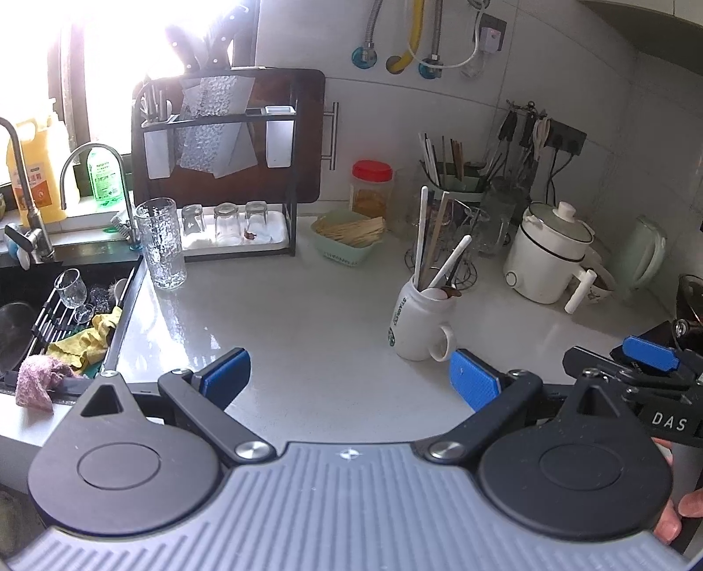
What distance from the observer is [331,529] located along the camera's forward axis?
0.04m

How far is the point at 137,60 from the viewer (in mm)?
541

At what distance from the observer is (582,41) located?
622 mm

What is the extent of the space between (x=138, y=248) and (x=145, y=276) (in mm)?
124

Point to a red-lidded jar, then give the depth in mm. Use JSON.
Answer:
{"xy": [371, 188], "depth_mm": 732}

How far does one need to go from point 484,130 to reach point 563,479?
0.92 meters

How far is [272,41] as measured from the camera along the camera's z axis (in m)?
0.55

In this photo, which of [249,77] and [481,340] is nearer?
[249,77]

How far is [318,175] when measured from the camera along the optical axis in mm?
703

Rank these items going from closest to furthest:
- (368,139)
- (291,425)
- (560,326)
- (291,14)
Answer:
(291,425) < (291,14) < (560,326) < (368,139)

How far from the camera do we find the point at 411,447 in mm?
61

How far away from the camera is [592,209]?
1.06m

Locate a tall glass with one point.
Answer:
[161,244]

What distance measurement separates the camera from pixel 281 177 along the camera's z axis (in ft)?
2.20

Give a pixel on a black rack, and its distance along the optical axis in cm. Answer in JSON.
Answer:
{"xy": [293, 219], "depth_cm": 64.9}

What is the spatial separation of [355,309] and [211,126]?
420 mm

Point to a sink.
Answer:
(16, 333)

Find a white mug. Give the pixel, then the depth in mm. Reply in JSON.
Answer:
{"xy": [418, 323], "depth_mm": 474}

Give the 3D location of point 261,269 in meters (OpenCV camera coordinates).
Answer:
(-0.181, -0.016, 0.651)

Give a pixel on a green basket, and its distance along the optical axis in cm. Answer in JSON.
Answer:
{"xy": [349, 239], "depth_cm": 67.8}

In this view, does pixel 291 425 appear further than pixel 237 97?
No

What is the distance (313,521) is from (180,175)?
700 mm

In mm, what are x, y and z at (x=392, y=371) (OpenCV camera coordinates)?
(64, 147, 499)
